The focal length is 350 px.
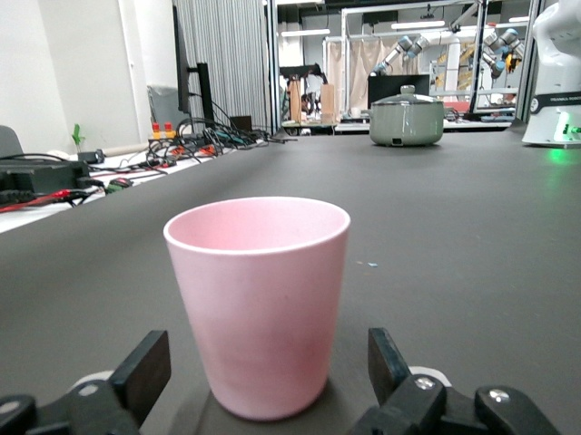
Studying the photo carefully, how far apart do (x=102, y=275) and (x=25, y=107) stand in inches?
110.16

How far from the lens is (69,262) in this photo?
12.61 inches

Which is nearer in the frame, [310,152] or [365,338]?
[365,338]

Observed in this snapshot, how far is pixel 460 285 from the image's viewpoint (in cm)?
25.1

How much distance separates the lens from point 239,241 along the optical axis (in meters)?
0.177

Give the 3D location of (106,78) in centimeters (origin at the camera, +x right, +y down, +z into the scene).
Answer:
(-136.5, -104.7, 255.0)

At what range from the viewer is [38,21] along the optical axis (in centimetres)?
248.1

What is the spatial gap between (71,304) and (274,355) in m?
0.187

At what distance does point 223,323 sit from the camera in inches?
5.05

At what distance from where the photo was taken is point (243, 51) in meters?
2.839

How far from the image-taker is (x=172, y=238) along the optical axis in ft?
0.427

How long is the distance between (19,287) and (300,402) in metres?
0.254

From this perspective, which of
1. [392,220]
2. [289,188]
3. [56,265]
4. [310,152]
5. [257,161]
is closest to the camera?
[56,265]

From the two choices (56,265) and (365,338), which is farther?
(56,265)

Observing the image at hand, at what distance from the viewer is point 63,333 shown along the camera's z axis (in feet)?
0.698

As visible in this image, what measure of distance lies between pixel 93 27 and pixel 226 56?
953mm

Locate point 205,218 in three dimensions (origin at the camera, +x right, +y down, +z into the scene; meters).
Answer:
(-0.041, -0.001, 0.165)
